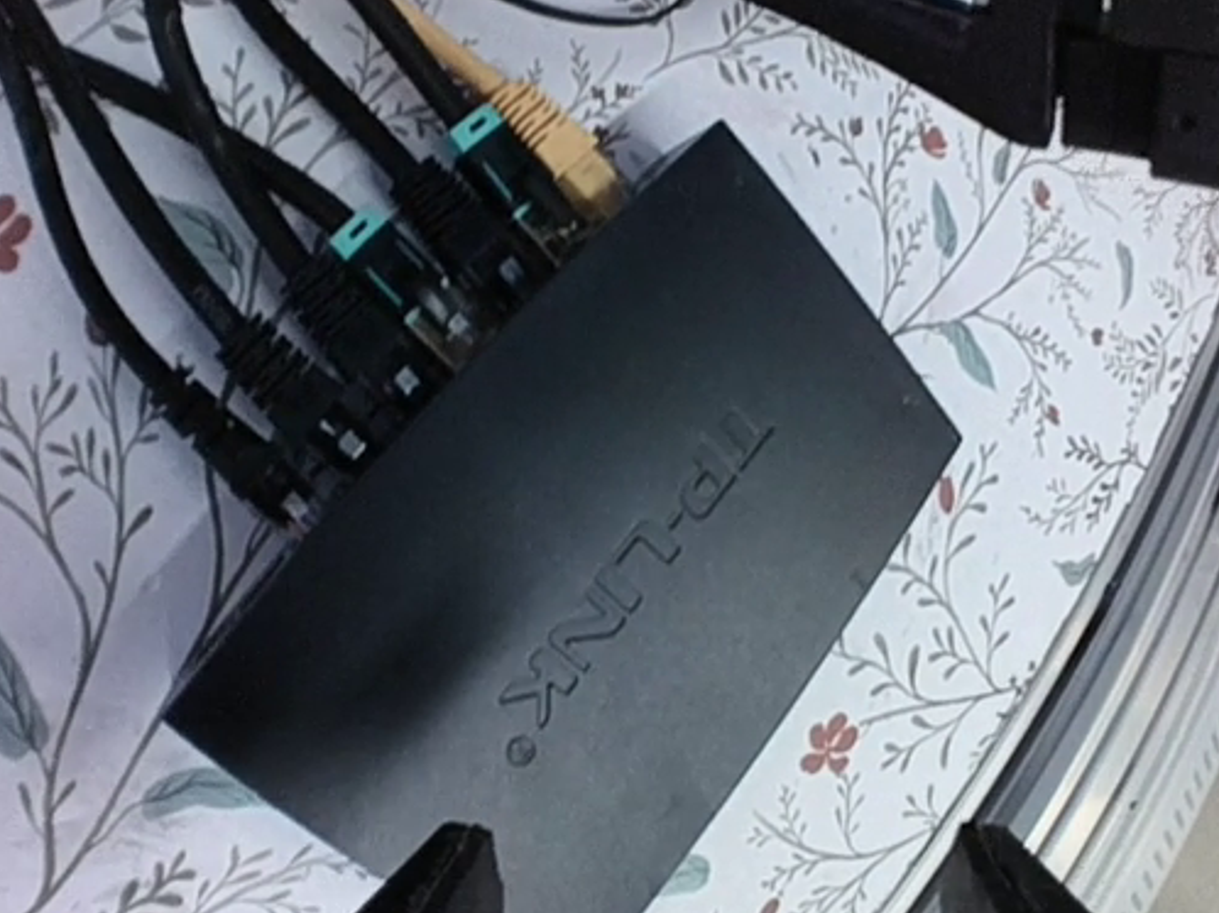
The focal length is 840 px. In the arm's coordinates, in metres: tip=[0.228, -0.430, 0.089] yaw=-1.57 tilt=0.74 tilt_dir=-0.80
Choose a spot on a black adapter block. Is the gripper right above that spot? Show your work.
Black adapter block: at (556, 620)
Where the gripper would land: (540, 739)
Gap right in the image: about 0.004 m
Gap up in the image: about 0.023 m
Image right, in the arm's axes = (cos(yaw), sin(yaw)) = (cos(-1.57), sin(-1.57)) = (0.001, -1.000)
Image up, in the arm's axes = (-sin(yaw), cos(yaw)) = (1.000, 0.001)
Move = gap right * image right + gap up * image up = 0.004 * (0.001, -1.000) + 0.023 * (1.000, 0.001) = (0.023, -0.004) m
Goal = tip + move = (0.228, -0.430) + (0.023, -0.004) = (0.251, -0.434) m
Length of the move = sqrt(0.023^2 + (-0.004)^2) = 0.023 m
Lined up (within 0.02 m)? 0.023 >= 0.02, so no
